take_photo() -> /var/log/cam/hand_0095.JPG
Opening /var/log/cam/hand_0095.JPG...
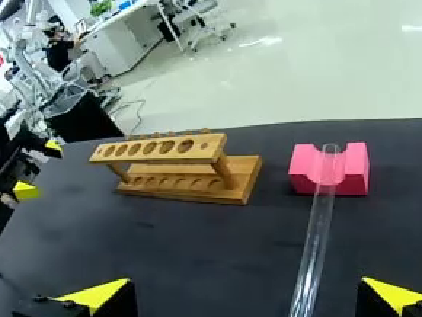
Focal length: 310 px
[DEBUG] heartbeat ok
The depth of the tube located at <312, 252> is 27.6 centimeters.
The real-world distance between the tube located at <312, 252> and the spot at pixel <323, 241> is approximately 1.5 centimeters.
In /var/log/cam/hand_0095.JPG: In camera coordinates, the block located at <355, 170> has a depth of 27.2 centimeters.
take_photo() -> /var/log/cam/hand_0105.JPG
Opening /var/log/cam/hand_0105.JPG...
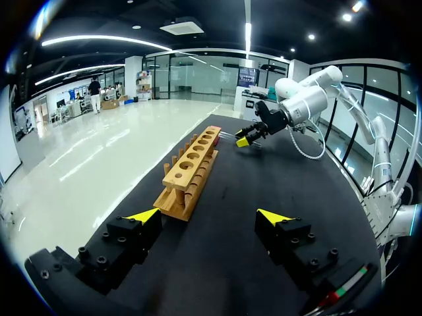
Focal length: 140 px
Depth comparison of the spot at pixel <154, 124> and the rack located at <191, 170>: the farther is the spot at pixel <154, 124>.
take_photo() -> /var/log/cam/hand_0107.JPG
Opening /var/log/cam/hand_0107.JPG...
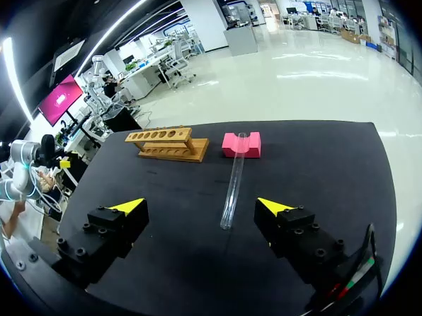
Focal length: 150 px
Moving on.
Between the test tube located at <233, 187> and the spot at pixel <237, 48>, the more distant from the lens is the spot at pixel <237, 48>.
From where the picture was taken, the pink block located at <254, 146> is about 29.1 centimeters away.
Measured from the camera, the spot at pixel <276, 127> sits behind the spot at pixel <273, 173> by 6.3 centimeters.
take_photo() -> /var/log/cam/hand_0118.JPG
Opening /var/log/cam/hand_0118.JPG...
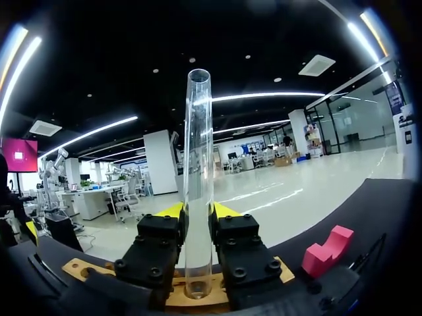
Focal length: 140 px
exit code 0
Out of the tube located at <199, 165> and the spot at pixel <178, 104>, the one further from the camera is the spot at pixel <178, 104>.
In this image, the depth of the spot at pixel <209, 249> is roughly 9.2 centimeters.
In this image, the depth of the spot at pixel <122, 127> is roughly 413.6 centimeters.
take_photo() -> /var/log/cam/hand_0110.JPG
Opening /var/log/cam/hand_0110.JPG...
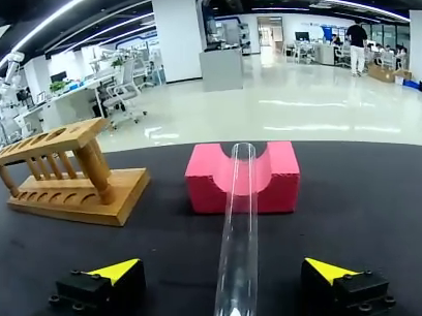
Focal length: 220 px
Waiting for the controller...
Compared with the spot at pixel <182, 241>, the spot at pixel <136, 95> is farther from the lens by 280.9 centimeters.
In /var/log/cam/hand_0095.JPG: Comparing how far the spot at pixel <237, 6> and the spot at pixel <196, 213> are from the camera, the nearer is the spot at pixel <196, 213>.
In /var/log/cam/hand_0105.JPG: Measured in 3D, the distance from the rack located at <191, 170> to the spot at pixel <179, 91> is 638.2 centimeters.
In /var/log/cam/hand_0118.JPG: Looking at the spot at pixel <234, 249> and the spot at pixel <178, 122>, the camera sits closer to the spot at pixel <234, 249>.
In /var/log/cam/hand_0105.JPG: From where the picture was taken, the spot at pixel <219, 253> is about 17.7 centimeters away.
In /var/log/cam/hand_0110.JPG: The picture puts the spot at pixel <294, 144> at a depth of 24.6 centimeters.
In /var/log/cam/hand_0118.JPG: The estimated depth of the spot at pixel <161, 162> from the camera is 493.0 centimeters.
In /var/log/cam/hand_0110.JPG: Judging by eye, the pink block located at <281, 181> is 14.3 centimeters from the camera.
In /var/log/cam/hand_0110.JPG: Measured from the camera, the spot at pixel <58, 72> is 512.9 centimeters away.
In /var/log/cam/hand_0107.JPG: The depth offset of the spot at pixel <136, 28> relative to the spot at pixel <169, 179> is 354.9 centimeters.
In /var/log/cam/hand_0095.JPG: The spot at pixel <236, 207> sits 36.3 centimeters from the camera.
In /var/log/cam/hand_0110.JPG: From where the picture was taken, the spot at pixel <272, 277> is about 11.2 centimeters away.
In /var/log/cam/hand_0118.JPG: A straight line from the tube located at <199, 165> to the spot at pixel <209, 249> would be 7.0 centimeters long.
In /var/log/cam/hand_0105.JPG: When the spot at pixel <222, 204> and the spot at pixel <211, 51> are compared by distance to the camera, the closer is the spot at pixel <222, 204>.
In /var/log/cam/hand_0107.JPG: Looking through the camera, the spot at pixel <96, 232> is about 6.0 centimeters away.
